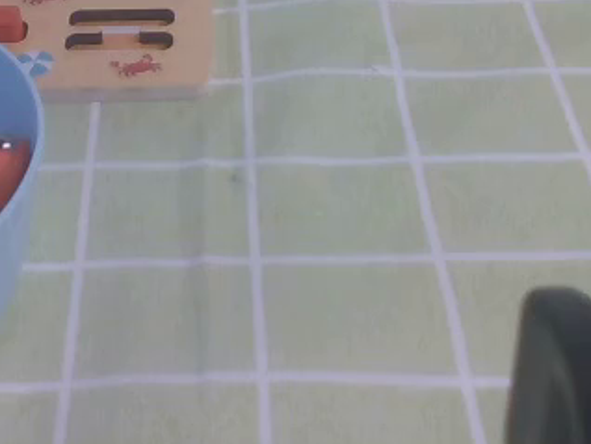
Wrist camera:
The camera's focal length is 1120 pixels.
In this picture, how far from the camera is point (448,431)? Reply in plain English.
Along the camera's viewing axis, point (448,431) is 27.0 cm out.
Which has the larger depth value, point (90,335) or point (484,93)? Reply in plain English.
In this photo, of point (90,335) and point (484,93), the more distant one is point (484,93).
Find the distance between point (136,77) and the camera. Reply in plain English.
Point (136,77) sits 35.6 cm from the camera.
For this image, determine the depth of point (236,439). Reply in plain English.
The distance from the camera to point (236,439) is 26.6 cm.
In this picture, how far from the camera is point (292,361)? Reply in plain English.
From the viewpoint of this photo, point (292,361) is 28.2 cm away.
